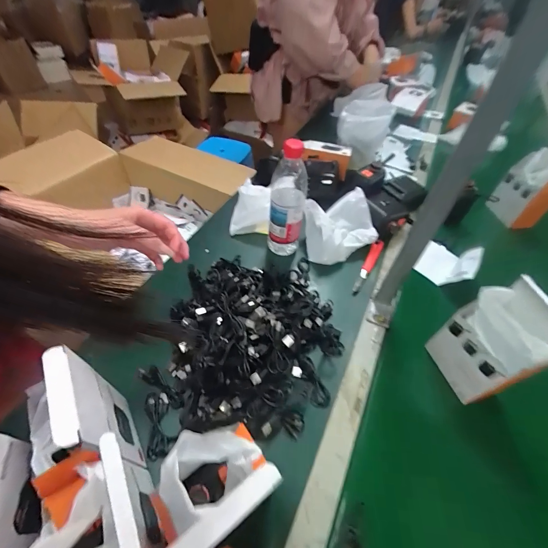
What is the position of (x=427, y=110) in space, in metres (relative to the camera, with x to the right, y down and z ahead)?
(0.622, -0.661, 1.179)

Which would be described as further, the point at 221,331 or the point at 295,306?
the point at 295,306

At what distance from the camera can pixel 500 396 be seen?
0.452 m

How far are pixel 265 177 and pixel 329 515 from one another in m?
0.762

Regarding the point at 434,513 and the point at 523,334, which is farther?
the point at 434,513

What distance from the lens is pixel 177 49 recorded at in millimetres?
1642

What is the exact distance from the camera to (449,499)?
1.465 feet

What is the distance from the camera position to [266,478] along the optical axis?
0.219 metres

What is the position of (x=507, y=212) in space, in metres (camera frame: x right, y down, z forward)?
(0.569, -0.149, 0.711)

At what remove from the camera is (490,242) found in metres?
0.634

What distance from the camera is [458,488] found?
1.465 feet

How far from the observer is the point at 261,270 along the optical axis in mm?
549

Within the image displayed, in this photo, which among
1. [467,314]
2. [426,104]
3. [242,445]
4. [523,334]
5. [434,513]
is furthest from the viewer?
[426,104]

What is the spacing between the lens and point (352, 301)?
0.544 metres

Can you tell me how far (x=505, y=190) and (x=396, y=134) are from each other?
17.94 inches

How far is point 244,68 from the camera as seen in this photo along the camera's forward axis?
5.377 feet

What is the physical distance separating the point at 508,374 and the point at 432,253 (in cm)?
35.1

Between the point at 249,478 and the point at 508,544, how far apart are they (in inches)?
17.45

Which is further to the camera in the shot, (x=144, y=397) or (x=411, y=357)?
(x=411, y=357)

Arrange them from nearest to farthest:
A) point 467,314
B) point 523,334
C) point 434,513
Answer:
point 523,334, point 467,314, point 434,513

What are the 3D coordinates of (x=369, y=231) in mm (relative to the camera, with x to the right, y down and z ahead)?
(209, -92, 637)

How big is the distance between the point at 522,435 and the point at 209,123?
236.2cm

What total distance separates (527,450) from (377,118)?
0.754m
